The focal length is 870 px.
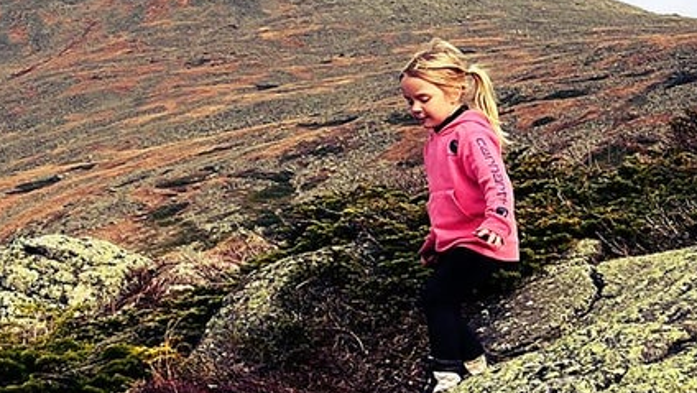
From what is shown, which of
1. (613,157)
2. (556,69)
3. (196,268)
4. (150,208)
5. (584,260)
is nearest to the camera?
(584,260)

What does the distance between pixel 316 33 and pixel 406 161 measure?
4330cm

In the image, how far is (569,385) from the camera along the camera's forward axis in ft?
8.89

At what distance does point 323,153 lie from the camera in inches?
998

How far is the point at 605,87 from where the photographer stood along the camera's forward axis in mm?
26132

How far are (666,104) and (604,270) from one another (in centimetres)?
1757

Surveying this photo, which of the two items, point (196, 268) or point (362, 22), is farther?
point (362, 22)

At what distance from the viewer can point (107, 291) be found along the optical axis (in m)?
11.5

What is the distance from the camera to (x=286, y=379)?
563 centimetres

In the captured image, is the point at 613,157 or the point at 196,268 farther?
the point at 613,157

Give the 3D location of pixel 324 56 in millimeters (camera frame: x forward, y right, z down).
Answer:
(55557, -1494, -8876)

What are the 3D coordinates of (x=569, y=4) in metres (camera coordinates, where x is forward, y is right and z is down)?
(75.15, 19.28, -16.78)

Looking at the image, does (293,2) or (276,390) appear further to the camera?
(293,2)

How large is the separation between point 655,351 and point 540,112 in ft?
74.5

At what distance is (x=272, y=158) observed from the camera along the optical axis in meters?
25.9

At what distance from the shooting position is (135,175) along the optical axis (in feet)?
91.0

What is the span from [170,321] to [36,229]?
55.6ft

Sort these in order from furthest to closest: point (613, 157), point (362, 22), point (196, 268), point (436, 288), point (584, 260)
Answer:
point (362, 22) > point (613, 157) > point (196, 268) > point (584, 260) > point (436, 288)

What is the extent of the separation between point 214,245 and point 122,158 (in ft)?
53.9

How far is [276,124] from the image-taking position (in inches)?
1334

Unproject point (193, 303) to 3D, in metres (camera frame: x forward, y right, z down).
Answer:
(7.49, -1.32, 0.91)

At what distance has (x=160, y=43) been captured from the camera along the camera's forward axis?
64526 mm

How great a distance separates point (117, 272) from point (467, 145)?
8.59 m
